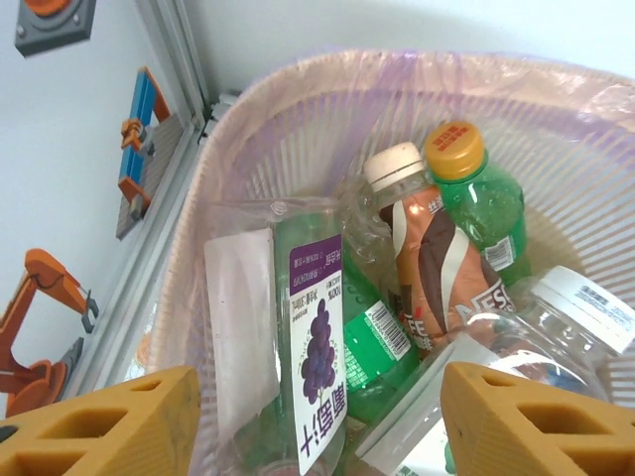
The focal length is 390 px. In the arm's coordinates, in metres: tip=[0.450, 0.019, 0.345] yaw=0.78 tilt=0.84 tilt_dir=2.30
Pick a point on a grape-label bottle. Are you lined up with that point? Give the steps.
Grape-label bottle: pixel (317, 347)
Spot straight below the gripper: (311, 391)
Offset right in the picture ≈ 0.003 m
Offset up in the picture ≈ 0.018 m
Picture right, in the arm's axes = (cos(yaw), sin(yaw)) = (cos(0.78), sin(0.78)) = (0.711, 0.703)
Picture up, in the arm's axes = (-sin(yaw), cos(yaw)) = (-0.703, 0.711)
Move = offset right * picture right + offset up * picture up = 0.003 * (0.711, 0.703) + 0.018 * (-0.703, 0.711) = (-0.011, 0.015) m
New position = tip + move = (0.450, 0.019) + (-0.011, 0.015) = (0.439, 0.034) m
Length of the move = sqrt((-0.011)^2 + 0.015^2) = 0.019 m
Lined up (within 0.02 m)? 0.019 < 0.02, so yes
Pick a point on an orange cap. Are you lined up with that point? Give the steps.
Orange cap: pixel (456, 153)
Spot straight below the gripper: (311, 391)
Offset right in the picture ≈ 0.076 m
Offset up in the picture ≈ 0.115 m
Picture right, in the arm's axes = (cos(yaw), sin(yaw)) = (cos(0.78), sin(0.78)) = (0.711, 0.703)
Picture up, in the arm's axes = (-sin(yaw), cos(yaw)) = (-0.703, 0.711)
Move = offset right * picture right + offset up * picture up = 0.076 * (0.711, 0.703) + 0.115 * (-0.703, 0.711) = (-0.027, 0.135) m
New position = tip + move = (0.450, 0.019) + (-0.027, 0.135) = (0.423, 0.154) m
Length of the move = sqrt((-0.027)^2 + 0.135^2) = 0.138 m
Lined up (within 0.02 m)? 0.138 >= 0.02, so no
